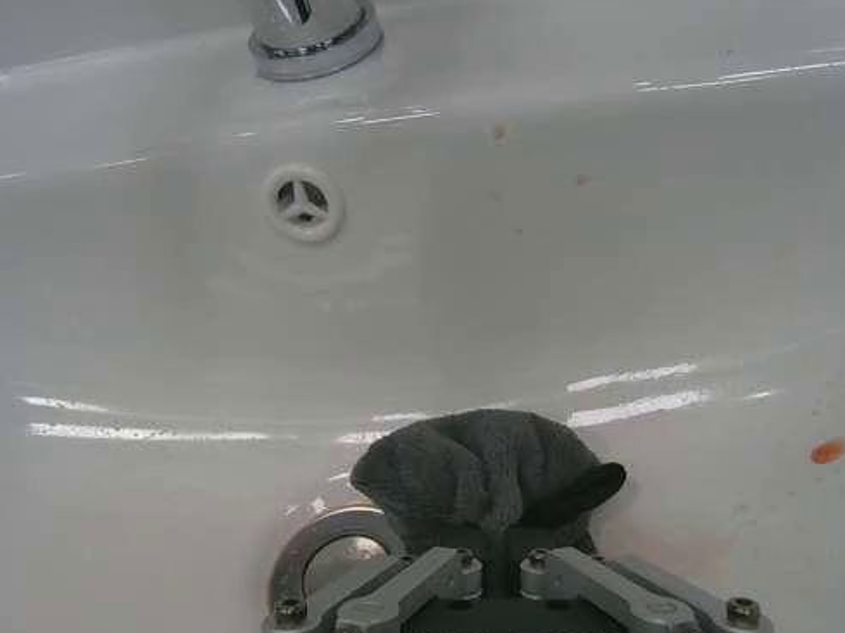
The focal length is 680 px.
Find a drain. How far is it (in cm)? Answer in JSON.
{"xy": [304, 199], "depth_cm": 23.0}
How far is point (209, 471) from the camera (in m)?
0.282
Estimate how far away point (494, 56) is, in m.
0.222
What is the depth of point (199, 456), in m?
0.283
